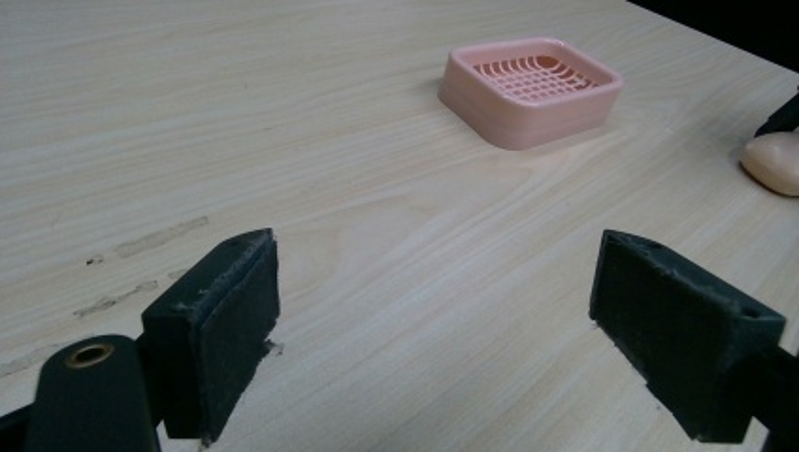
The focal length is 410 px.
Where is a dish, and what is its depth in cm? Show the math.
Position in the image: (530, 89)
Opposite edges: (444, 103), (620, 83)
Span in the image = √((620 - 444)² + (103 - 83)²) = 177 px
Actual span ≈ 12.8 cm
Depth = focal length × actual span / span in the image = 410 × 12.8 / 177 = 29.6 cm
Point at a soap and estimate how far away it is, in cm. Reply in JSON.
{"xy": [775, 162], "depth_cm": 28.7}
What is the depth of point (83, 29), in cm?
29.8
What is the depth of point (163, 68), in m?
0.279
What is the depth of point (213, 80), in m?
0.279
